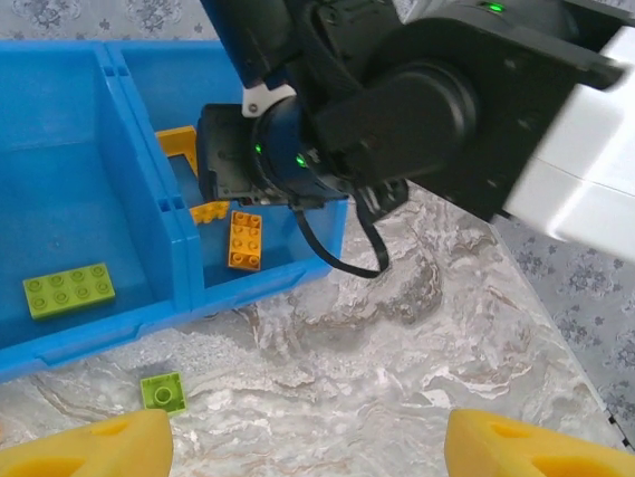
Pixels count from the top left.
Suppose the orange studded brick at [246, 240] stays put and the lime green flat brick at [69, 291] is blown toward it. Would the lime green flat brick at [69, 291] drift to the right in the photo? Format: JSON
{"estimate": "yes"}
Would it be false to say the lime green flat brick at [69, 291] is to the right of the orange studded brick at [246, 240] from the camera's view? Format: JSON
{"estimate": "yes"}
